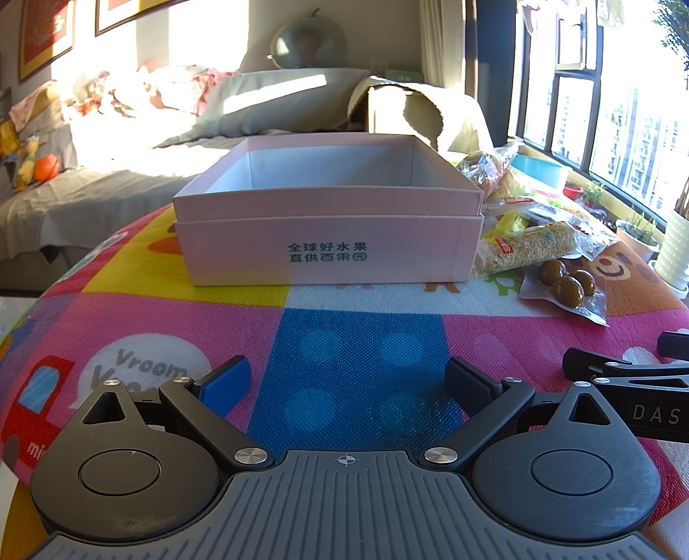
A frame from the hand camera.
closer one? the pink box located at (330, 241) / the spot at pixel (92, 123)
That's the pink box located at (330, 241).
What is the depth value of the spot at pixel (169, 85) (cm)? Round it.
Depth: 106 centimetres.
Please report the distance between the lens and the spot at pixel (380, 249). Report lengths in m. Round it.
That's 0.21 metres.
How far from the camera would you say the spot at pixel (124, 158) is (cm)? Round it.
It's 112 centimetres away.
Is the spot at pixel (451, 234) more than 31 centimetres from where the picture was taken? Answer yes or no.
No.
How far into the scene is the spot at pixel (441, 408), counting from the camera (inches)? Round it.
Somewhere near 6 inches.
